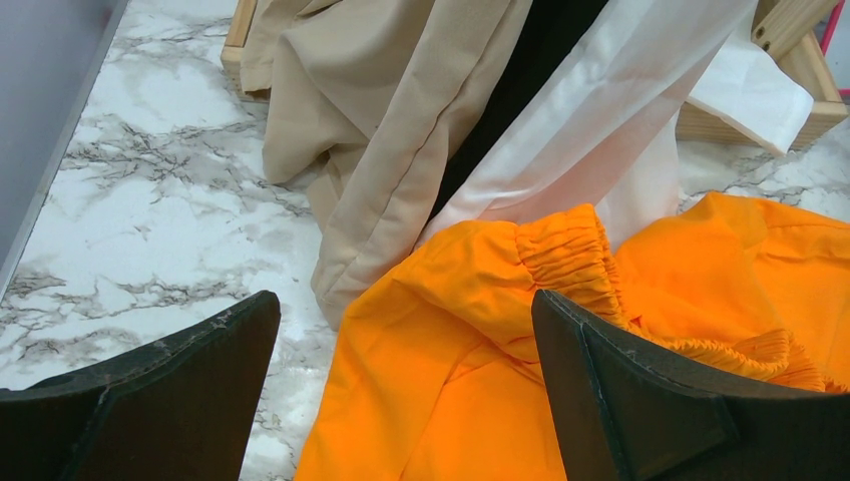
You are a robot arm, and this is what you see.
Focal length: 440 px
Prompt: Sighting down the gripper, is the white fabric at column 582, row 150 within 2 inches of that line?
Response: no

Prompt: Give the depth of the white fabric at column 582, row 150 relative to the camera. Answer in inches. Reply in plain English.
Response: Seen from the camera, the white fabric at column 582, row 150 lies at a depth of 8.6 inches.

